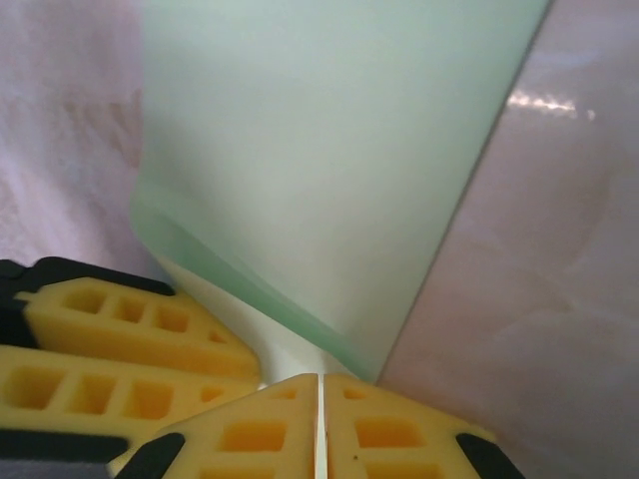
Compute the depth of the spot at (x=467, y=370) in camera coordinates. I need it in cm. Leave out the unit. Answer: 7.2
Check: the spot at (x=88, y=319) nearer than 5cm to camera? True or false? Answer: false
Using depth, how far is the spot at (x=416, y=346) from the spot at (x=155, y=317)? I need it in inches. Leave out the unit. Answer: 3.0
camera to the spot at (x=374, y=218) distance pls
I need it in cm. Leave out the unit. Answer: 7.5
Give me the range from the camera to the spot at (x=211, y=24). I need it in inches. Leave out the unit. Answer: 3.4
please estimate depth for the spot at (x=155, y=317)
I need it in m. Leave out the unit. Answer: 0.113
